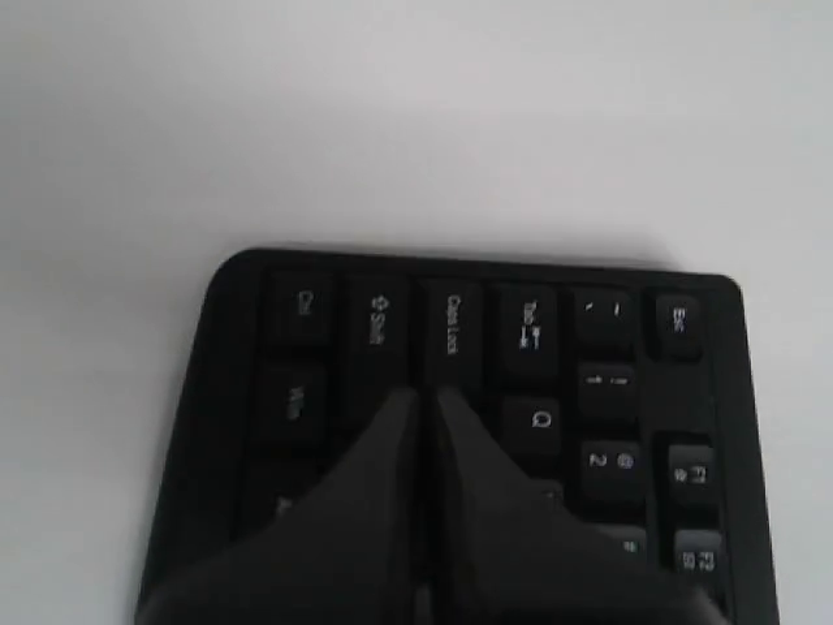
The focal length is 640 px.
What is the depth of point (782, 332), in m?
0.19
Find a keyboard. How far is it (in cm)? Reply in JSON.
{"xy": [605, 376], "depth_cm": 15.8}
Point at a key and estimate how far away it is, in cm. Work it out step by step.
Position in the image: (452, 348)
Edges: (424, 335), (482, 335)
Size in the image = 482 - 424 = 58 px
Physical size ≈ 1.4 cm
Depth = focal length × physical size / size in the image = 640 × 1.4 / 58 = 15.4 cm
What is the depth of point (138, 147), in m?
0.19
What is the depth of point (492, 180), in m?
0.19
